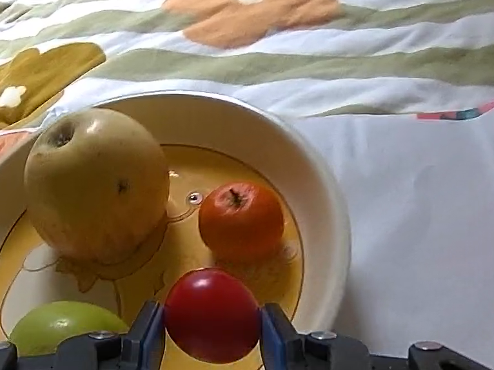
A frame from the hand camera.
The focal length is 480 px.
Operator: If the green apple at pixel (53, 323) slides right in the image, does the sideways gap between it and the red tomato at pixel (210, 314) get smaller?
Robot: yes
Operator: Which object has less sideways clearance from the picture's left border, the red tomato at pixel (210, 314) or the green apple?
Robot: the green apple
